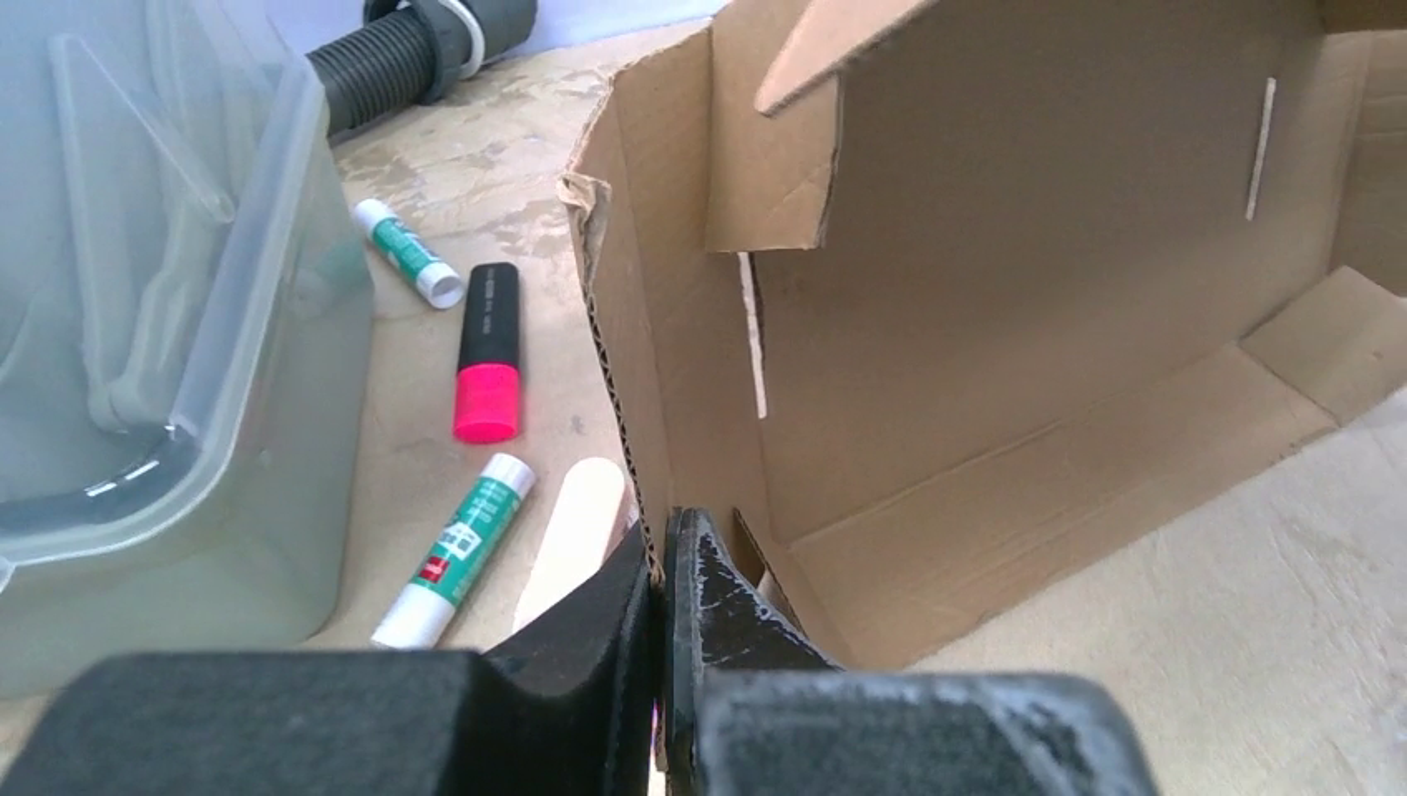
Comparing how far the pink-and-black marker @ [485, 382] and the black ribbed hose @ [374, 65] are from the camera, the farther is the black ribbed hose.
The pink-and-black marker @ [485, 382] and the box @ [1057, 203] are 0.23 m apart.
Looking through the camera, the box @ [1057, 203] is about 0.24 m away.
